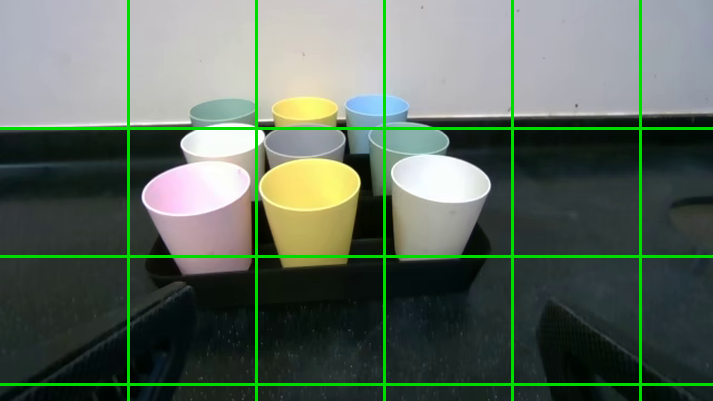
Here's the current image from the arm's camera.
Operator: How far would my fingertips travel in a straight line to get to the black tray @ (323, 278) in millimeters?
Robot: Around 171 mm to the black tray @ (323, 278).
